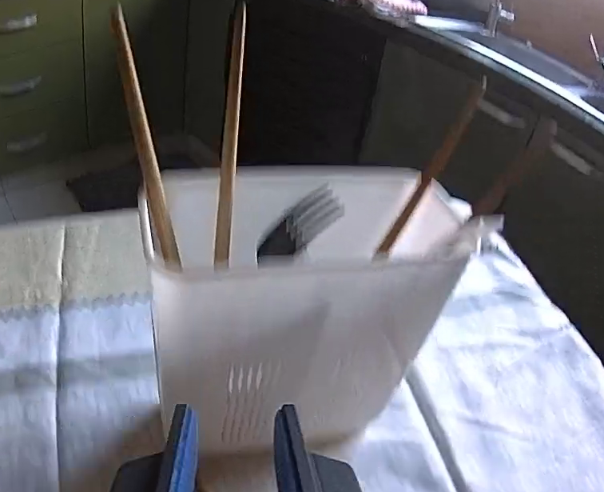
Query: how far away is the point at x=80, y=462 from the camera in this shot
Roughly is fine.
Result: 250 millimetres
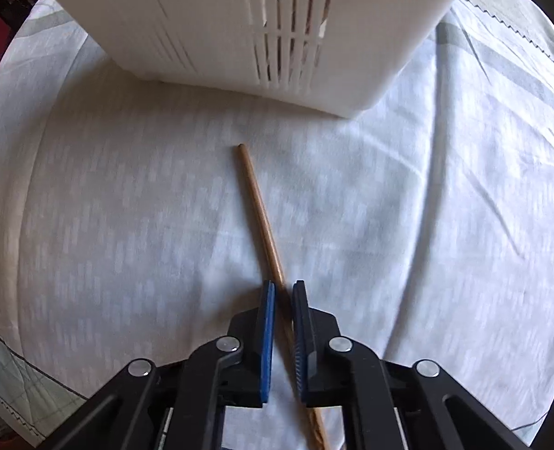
Query: how far away is the point at x=98, y=61 from the camera in this shot
Roughly is fine.
Result: 120 millimetres
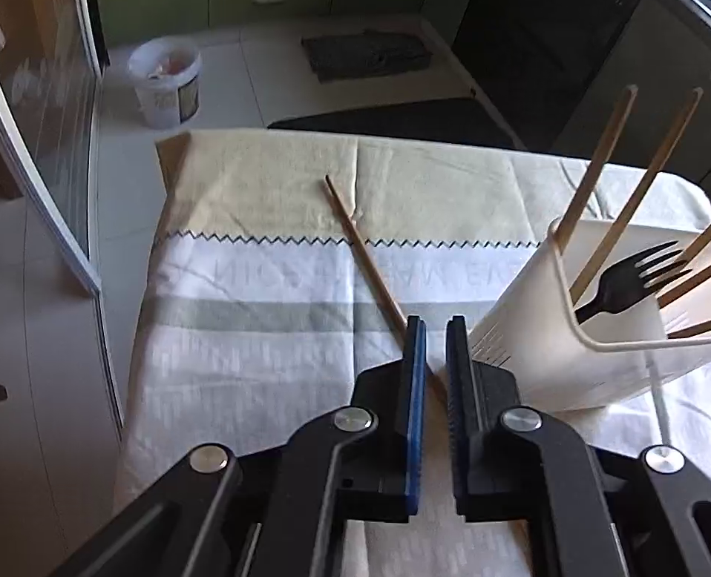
Query: how far away is the point at x=220, y=469 from the camera in this shot
Roughly is fine.
Result: 71 millimetres
